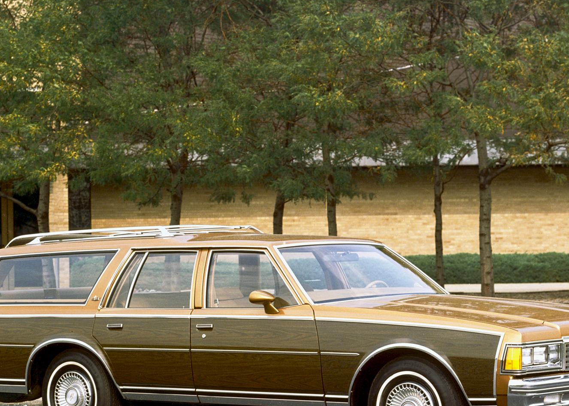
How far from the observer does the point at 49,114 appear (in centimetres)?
2039

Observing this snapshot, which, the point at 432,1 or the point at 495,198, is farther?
the point at 495,198

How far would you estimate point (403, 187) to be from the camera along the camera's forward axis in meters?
33.1

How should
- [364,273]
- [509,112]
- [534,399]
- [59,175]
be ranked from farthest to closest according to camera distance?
[59,175] → [509,112] → [364,273] → [534,399]

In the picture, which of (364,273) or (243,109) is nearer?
(364,273)

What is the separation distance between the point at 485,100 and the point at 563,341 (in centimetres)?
1131

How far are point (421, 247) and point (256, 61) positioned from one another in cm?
1499

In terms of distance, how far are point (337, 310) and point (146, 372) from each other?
5.99 ft

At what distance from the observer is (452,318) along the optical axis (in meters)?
8.32

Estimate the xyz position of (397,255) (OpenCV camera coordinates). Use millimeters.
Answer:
(976, 450, 9991)

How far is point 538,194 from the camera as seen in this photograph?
33.3 meters

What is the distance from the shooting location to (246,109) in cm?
1941

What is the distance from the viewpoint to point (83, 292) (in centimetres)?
1016

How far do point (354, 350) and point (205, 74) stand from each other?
38.1 ft

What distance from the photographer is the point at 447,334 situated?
8216 mm

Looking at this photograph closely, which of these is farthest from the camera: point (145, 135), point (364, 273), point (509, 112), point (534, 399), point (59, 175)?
point (59, 175)

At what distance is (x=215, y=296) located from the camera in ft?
31.0

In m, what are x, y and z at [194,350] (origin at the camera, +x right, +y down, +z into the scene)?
(-0.72, 1.19, 9.35)

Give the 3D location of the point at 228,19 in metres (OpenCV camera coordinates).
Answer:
(-1.01, -3.35, 21.39)

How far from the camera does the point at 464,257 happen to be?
31.2 m

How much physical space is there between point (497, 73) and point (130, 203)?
55.1ft

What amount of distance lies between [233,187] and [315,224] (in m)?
4.31

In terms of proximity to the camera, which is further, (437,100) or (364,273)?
(437,100)
